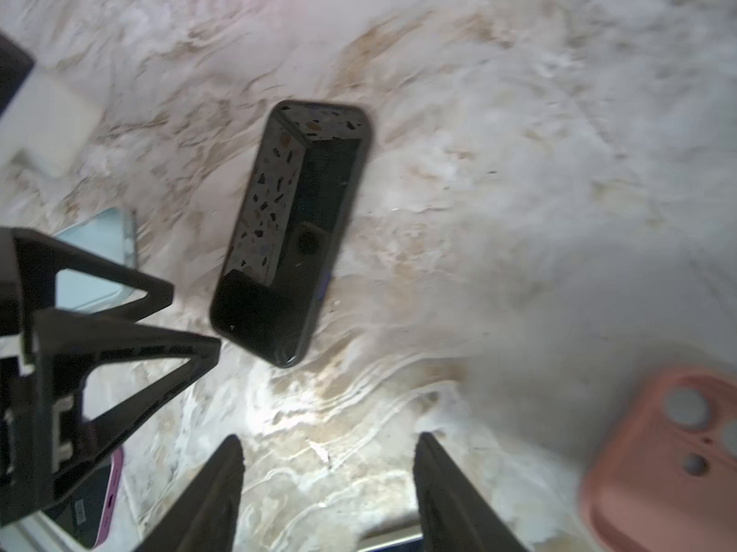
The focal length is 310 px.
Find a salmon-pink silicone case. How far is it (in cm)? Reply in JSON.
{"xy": [677, 468], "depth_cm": 11.3}
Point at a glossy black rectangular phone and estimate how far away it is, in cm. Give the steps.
Position in the image: (290, 233)
Edges: (252, 354), (328, 103)
Apparent span = sqrt((328 - 252)^2 + (354 - 103)^2) = 262 px
True span: about 15.2 cm
Distance from the camera = focal length * true span / apparent span = 310 * 15.2 / 262 = 18.0 cm
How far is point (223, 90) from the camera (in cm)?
24.0
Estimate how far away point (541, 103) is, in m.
0.15
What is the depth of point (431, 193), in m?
0.17
